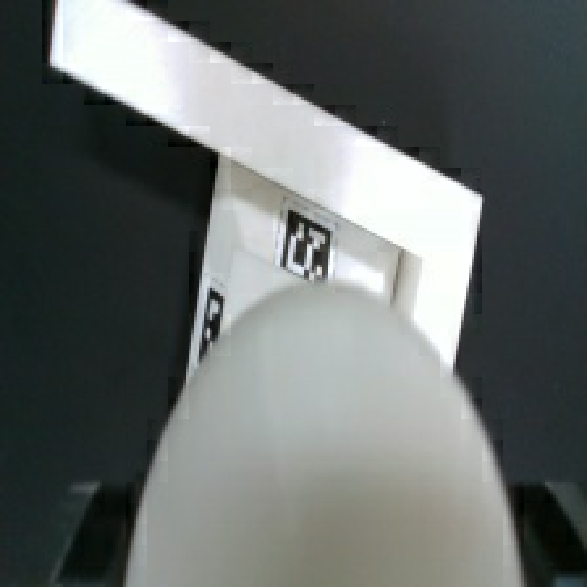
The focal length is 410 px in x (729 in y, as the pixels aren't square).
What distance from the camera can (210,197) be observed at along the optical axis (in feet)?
0.623

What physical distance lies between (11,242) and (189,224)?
0.080 meters

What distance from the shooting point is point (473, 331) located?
20.1cm

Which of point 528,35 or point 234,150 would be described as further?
point 528,35

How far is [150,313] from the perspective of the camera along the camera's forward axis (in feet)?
0.631

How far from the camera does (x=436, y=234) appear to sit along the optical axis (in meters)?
0.166

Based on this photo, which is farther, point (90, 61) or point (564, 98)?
point (564, 98)

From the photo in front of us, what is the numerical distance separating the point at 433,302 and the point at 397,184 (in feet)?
0.102

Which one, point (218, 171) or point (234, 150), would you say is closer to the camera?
point (234, 150)

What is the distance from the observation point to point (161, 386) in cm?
19.5

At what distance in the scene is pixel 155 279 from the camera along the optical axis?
0.628 ft

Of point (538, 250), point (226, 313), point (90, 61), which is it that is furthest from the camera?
point (538, 250)

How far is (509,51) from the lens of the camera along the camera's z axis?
192 mm

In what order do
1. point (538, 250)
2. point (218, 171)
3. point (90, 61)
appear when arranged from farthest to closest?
1. point (538, 250)
2. point (218, 171)
3. point (90, 61)

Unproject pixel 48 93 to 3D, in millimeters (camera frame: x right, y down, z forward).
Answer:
(-110, -49, 183)

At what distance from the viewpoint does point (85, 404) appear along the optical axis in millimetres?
194

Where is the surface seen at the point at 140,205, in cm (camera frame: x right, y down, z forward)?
(-7.2, -2.1, 18.9)

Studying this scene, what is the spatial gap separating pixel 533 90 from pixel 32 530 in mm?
264

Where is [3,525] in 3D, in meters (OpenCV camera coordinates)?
(-0.140, 0.064, 0.197)

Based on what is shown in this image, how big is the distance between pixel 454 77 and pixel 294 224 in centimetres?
8.5

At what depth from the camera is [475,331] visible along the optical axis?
0.658ft

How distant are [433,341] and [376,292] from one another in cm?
2.7

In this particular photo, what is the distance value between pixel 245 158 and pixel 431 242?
2.99 inches
